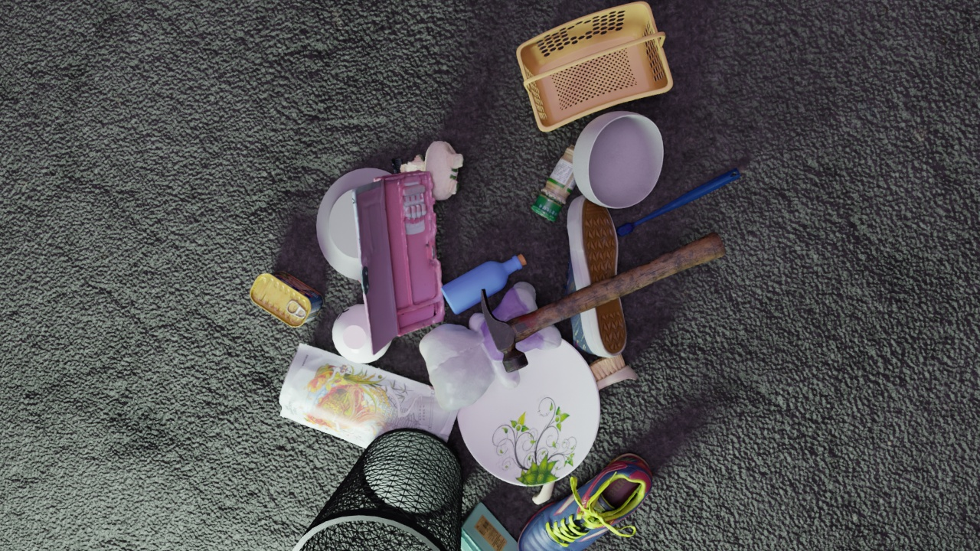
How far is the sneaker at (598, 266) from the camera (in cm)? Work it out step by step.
Edges: (583, 197), (598, 357)
Actual size across the view ≈ 23.2 cm
Size in pixels = √((598 - 583)² + (357 - 197)²) = 161 px
Focal length ≈ 700 px
Depth = focal length · actual size / size in pixels = 700 · 23.2 / 161 = 100.9 cm
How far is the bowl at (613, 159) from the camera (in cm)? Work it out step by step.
Edges: (618, 111), (618, 209)
Actual size across the view ≈ 13.6 cm
Size in pixels = 209 - 111 = 98 px
Depth = focal length · actual size / size in pixels = 700 · 13.6 / 98 = 97.1 cm
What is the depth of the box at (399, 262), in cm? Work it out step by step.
Edges: (391, 174), (407, 333)
Actual size across the view ≈ 22.6 cm
Size in pixels = √((407 - 391)² + (333 - 174)²) = 160 px
Depth = focal length · actual size / size in pixels = 700 · 22.6 / 160 = 98.9 cm
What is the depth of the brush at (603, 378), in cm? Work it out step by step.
Edges: (630, 366), (533, 501)
Actual size across the view ≈ 24.7 cm
Size in pixels = √((630 - 533)² + (501 - 366)²) = 166 px
Depth = focal length · actual size / size in pixels = 700 · 24.7 / 166 = 104.2 cm
